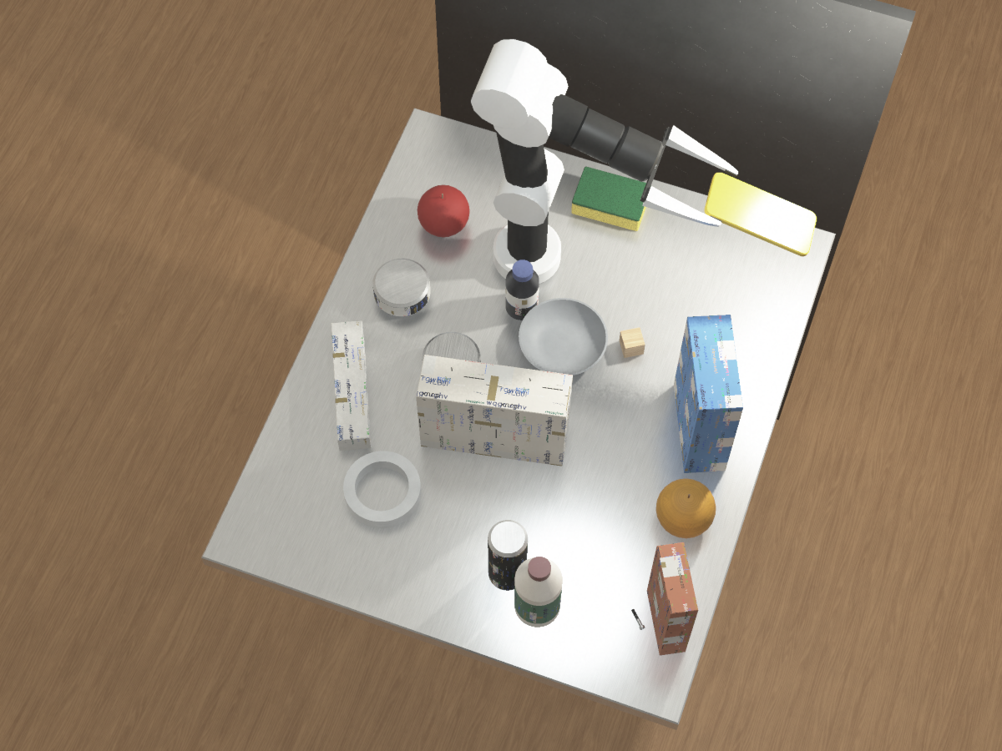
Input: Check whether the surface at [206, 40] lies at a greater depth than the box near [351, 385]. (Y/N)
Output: Y.
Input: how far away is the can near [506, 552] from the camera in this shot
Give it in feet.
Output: 7.3
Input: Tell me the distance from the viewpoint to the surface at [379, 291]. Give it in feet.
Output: 8.2
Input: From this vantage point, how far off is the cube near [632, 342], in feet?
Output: 8.1
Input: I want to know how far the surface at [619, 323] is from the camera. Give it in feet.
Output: 8.3
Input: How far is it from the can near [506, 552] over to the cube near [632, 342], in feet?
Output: 1.4
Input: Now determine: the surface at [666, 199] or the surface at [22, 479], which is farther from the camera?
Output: surface at [22, 479]
